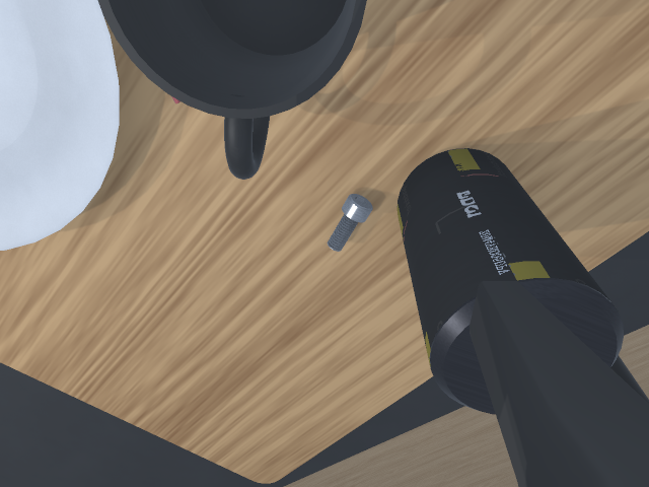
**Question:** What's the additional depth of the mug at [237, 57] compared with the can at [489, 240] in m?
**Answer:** 0.032

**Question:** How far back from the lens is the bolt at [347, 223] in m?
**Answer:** 0.255

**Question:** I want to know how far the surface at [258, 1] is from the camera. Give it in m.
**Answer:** 0.204

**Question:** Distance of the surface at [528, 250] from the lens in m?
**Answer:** 0.156

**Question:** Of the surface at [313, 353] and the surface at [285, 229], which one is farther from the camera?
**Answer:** surface at [313, 353]

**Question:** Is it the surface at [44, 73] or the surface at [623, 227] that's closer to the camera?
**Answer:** surface at [44, 73]

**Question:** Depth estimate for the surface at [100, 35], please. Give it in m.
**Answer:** 0.196

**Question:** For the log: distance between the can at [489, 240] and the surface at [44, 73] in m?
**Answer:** 0.221

